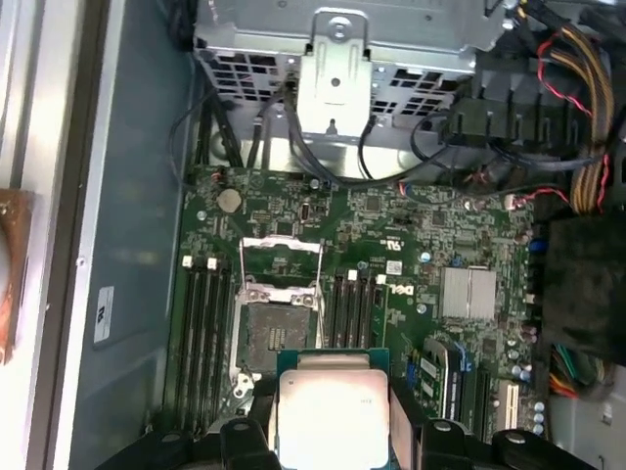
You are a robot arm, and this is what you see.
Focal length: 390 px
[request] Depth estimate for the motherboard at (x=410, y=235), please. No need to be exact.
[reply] Close to 34 cm.
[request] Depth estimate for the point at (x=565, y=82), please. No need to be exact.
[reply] Close to 26 cm.
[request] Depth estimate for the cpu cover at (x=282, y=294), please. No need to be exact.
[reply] Close to 32 cm.
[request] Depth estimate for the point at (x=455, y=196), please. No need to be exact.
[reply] Close to 34 cm.
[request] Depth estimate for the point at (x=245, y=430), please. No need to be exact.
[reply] Close to 10 cm.
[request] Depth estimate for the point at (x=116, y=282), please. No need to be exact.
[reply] Close to 23 cm.
